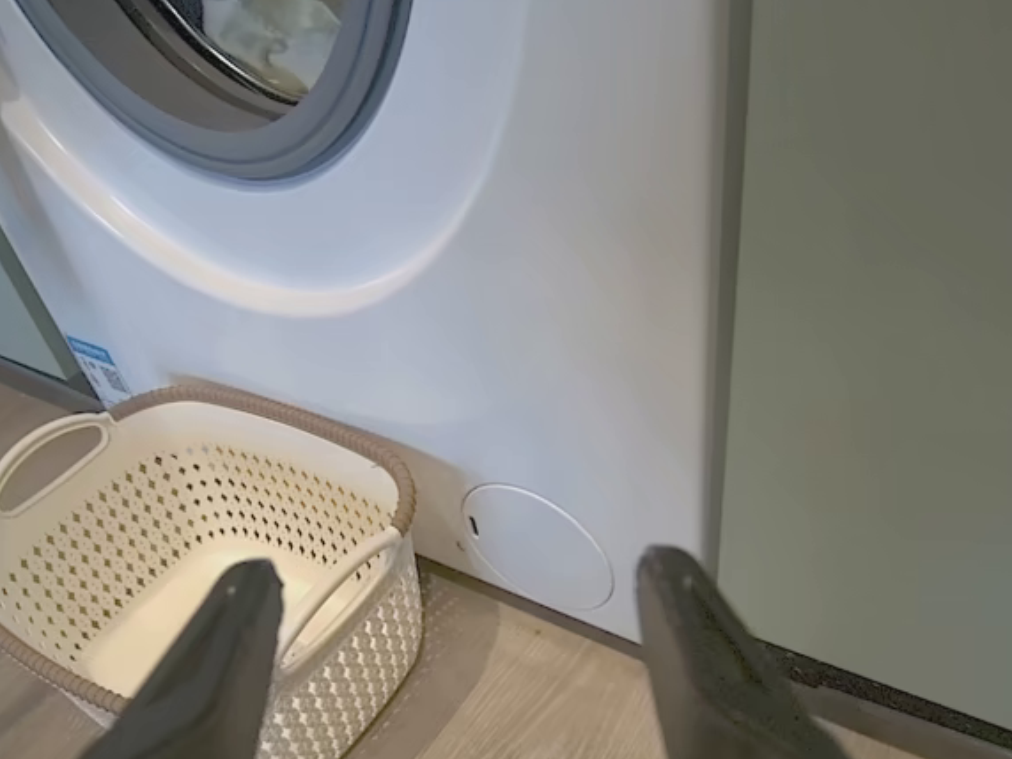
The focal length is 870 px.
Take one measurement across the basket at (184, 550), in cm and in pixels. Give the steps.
Physical size ≈ 30.8 cm
Endpoints: (8, 452), (405, 673)
Apparent size = √((405 - 8)² + (673 - 452)²) = 454 px
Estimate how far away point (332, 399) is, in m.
0.56
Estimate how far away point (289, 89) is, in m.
0.56
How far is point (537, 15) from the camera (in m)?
0.31
